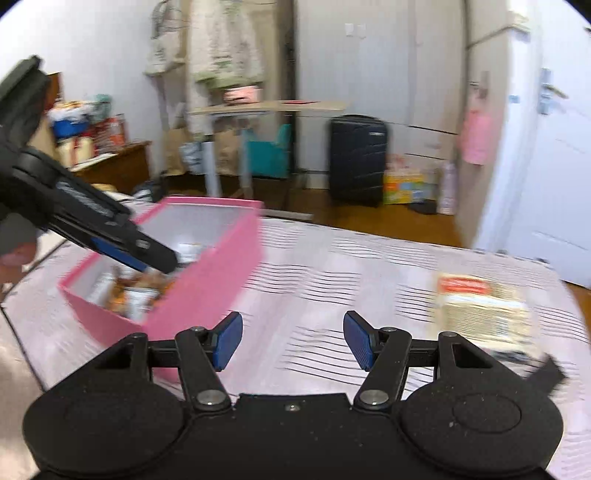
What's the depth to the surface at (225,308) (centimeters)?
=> I'd estimate 39.3 centimeters.
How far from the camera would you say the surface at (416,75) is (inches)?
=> Approximately 50.8 inches.
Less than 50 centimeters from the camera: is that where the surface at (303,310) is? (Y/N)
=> Y
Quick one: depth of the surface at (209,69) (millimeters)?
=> It's about 1160 millimeters away.
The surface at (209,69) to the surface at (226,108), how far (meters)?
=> ~0.459 meters
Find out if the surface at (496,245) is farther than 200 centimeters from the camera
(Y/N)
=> N
